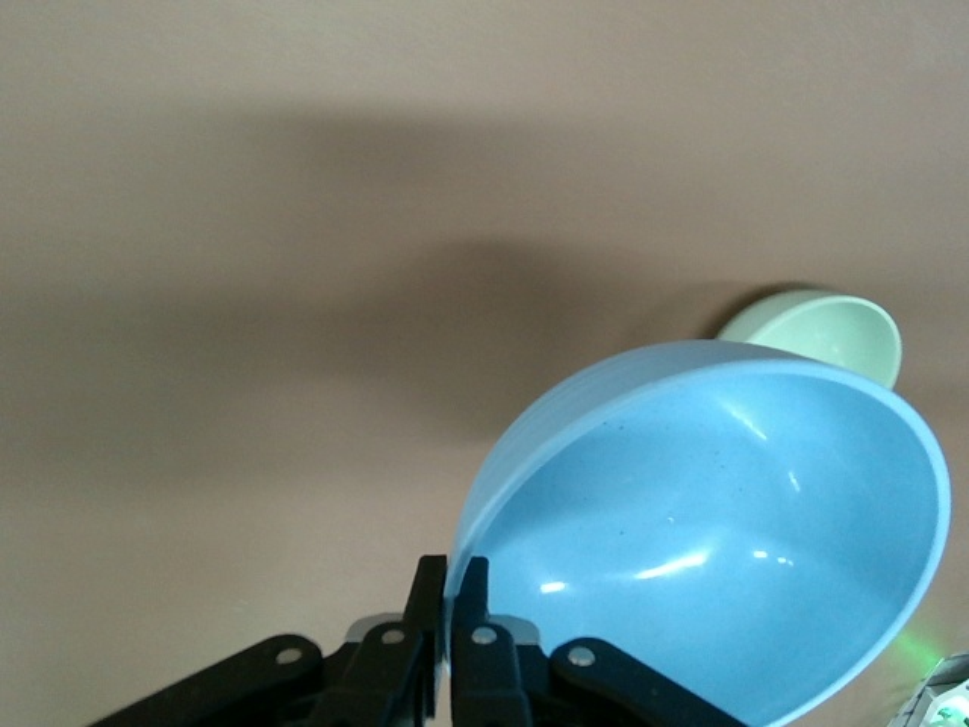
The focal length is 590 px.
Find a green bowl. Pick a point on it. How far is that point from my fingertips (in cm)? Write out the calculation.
Where the fingertips would meet: pixel (452, 591), depth ≈ 16.4 cm
Green bowl: pixel (818, 335), depth ≈ 39.8 cm
Forward = object depth − fingertip depth = 39.8 − 16.4 = 23.4 cm
Right of the fingertips ≈ 23.5 cm
Down from the fingertips ≈ -8.6 cm
Distance = √(forward² + right² + down²) = √(23.4² + 23.5² + (-8.6)²) = 34.3 cm
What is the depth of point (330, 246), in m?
0.331
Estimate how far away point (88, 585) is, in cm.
41.3
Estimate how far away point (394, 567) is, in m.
0.463
